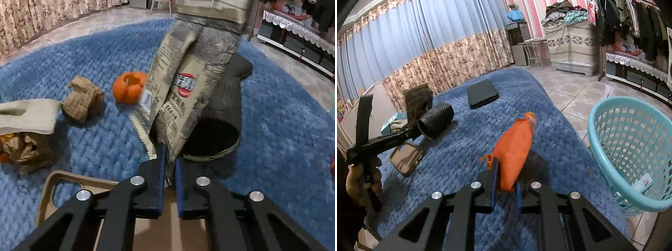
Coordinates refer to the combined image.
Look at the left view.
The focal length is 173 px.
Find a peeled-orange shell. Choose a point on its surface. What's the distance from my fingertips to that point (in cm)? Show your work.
Where the fingertips would meet: at (168, 150), depth ≈ 13.1 cm
Peeled-orange shell: at (129, 90), depth ≈ 18.5 cm
Forward = object depth − fingertip depth = 18.5 − 13.1 = 5.4 cm
Right of the fingertips ≈ -4.3 cm
Down from the fingertips ≈ -5.2 cm
Total distance = √(forward² + right² + down²) = √(5.4² + (-4.3)² + (-5.2)²) = 8.6 cm
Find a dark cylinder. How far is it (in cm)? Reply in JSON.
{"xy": [222, 117], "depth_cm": 11.9}
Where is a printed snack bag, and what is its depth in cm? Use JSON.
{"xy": [184, 90], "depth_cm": 10.4}
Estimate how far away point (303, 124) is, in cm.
19.0
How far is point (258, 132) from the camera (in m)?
0.180
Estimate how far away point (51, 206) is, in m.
0.105
